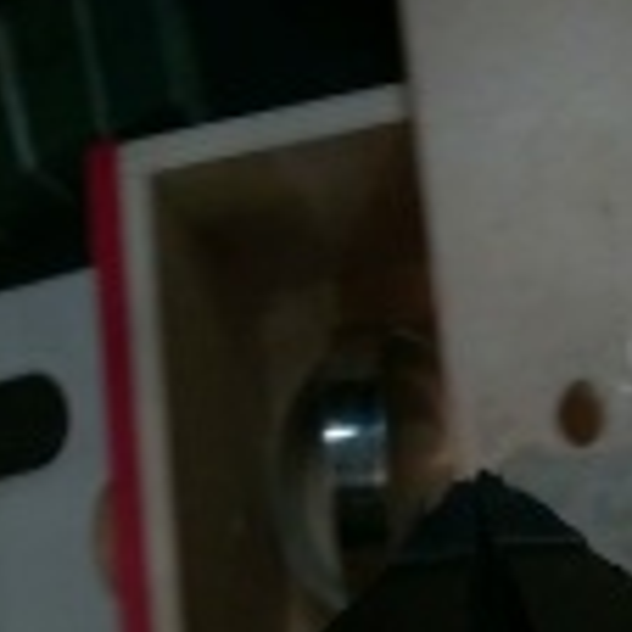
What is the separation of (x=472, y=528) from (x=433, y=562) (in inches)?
0.49

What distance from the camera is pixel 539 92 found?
15.7cm

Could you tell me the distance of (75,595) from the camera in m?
0.266

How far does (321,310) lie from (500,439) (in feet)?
0.408

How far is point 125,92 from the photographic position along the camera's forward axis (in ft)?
0.829

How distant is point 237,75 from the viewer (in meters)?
0.290

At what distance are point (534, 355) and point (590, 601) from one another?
0.057 meters

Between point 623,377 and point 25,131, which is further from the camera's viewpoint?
point 25,131

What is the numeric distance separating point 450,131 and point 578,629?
3.40 inches

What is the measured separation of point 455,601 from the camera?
0.327 ft

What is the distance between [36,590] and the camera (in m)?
0.269

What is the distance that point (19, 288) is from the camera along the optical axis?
28.9 centimetres

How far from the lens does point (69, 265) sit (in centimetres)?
28.7

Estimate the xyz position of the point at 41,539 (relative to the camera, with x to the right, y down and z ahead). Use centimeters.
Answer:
(-8.2, 5.1, 27.1)

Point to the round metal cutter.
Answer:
(349, 433)

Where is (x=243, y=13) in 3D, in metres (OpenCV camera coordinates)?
(-0.022, -0.072, 0.295)
